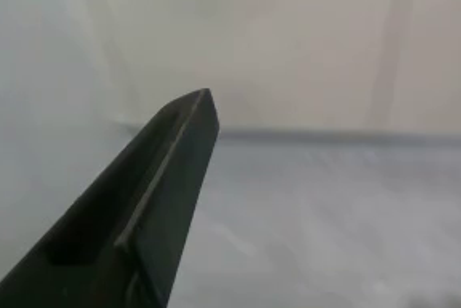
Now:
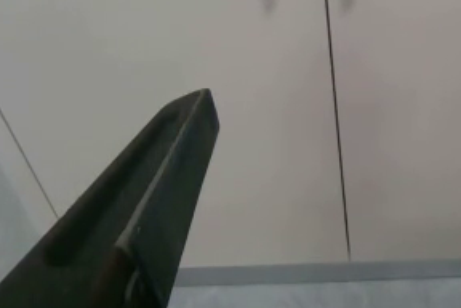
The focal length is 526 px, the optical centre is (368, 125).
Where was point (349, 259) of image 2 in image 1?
[383, 128]
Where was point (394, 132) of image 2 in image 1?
[444, 33]
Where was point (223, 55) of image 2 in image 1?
out of view
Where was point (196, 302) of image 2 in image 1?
[231, 158]
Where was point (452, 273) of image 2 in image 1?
[450, 146]
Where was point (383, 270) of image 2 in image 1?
[395, 140]
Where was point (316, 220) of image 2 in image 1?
[357, 99]
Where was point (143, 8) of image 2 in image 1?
out of view
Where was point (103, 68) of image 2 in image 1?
out of view
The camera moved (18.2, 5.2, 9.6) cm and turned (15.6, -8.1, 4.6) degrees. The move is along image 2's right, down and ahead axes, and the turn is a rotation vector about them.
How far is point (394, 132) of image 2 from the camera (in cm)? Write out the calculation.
Same point in image 1: (444, 33)
Lens distortion: small
Without the rotation = (444, 33) rotated by (-15.6, 8.1, -4.6) degrees = (519, 168)
Shift in x = 519 - 394 = 125 px
Pixels from centre = 519 - 368 = 151 px
Depth = (focal length * move right - pixels from centre * move ahead) / shift = (526 * 18.2 - 151 * 9.6) / 125 = (9573.2 - 1449.6) / 125 = 8123.6 / 125 = 65.0 cm
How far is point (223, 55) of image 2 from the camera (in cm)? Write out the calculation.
Same point in image 1: out of view, so can't triangulate
Estimated depth: about 58.2 cm
